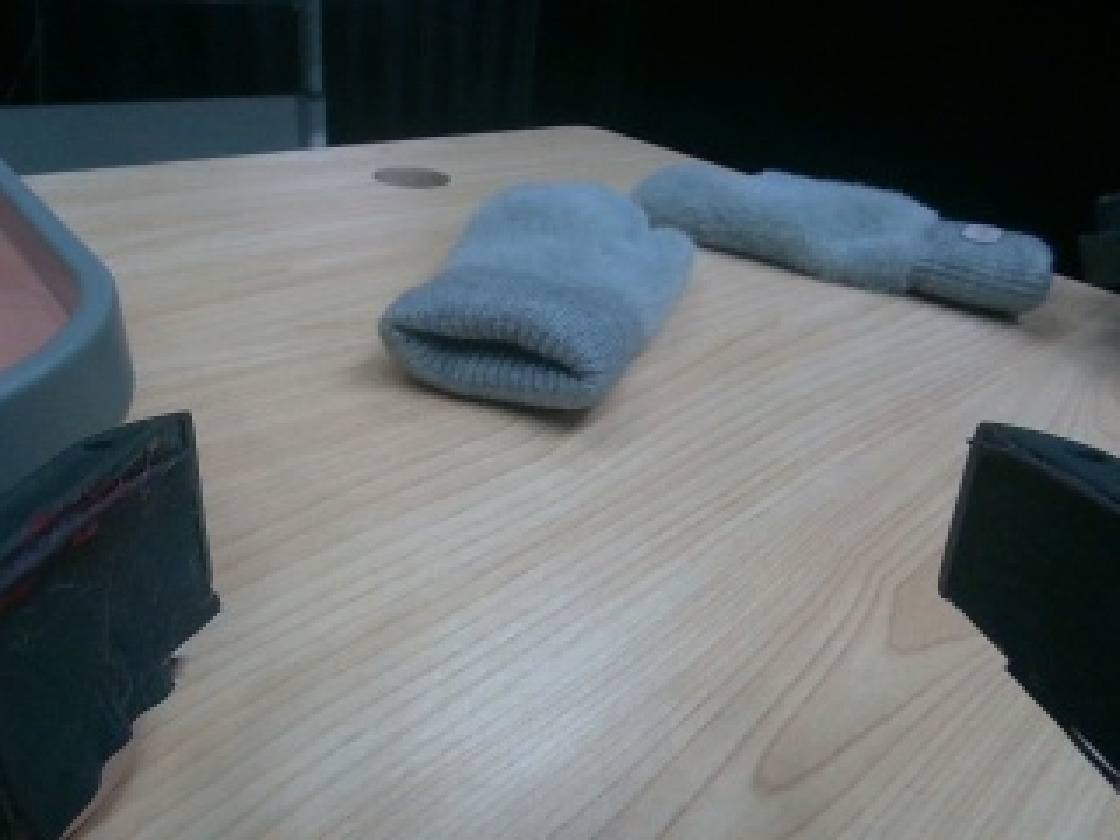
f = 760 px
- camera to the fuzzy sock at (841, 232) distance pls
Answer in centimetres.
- Approx. 40.1 cm
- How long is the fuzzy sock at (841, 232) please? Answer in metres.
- Approx. 0.211 m
